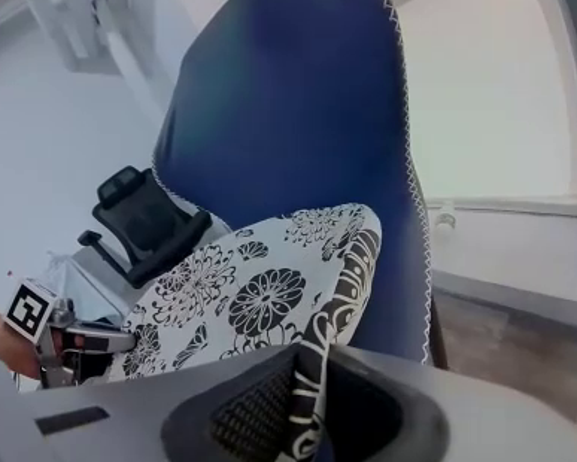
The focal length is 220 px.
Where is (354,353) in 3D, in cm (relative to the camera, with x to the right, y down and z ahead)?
(2.8, 5.5, 9.0)

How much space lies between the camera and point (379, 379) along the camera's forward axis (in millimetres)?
70

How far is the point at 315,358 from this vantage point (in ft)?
0.30

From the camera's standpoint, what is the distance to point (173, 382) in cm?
6.9

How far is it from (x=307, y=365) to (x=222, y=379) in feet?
0.12

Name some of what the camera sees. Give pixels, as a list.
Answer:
- window wall [538,27]

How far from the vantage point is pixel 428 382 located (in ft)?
0.20

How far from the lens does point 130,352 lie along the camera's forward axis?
285 millimetres

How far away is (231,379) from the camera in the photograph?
2.94 inches

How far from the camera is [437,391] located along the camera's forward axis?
56 mm

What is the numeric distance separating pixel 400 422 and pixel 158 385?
7.9 centimetres

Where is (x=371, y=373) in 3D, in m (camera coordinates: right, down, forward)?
(0.030, 0.055, 0.074)

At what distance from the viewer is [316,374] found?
0.09 metres

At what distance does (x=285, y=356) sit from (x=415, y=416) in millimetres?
58
